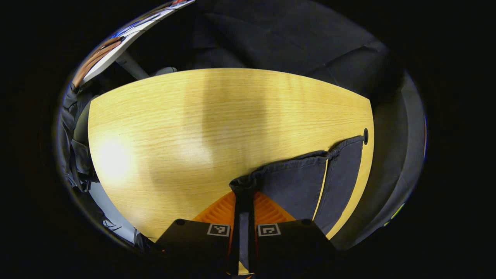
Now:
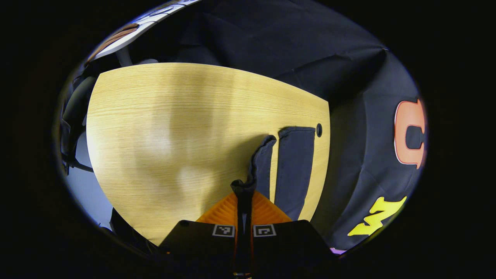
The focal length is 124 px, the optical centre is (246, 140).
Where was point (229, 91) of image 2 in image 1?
[265, 103]
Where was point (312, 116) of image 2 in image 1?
[358, 121]
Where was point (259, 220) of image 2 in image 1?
on the gripper
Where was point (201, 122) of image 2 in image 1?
[230, 155]
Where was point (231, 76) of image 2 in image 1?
[264, 80]
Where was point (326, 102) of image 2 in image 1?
[368, 100]
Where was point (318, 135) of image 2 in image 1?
[365, 143]
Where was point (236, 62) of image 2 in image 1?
[261, 61]
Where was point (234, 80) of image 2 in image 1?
[268, 86]
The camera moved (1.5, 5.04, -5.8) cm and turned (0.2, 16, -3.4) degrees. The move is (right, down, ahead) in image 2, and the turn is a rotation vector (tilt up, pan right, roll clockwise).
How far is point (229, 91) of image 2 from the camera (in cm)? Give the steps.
Same point in image 1: (265, 103)
Lens distortion: too large to triangulate
Estimated depth ~ 20.8 cm
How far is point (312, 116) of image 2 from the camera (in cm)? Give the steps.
Same point in image 1: (358, 121)
Lens distortion: too large to triangulate
Estimated depth ~ 36.8 cm
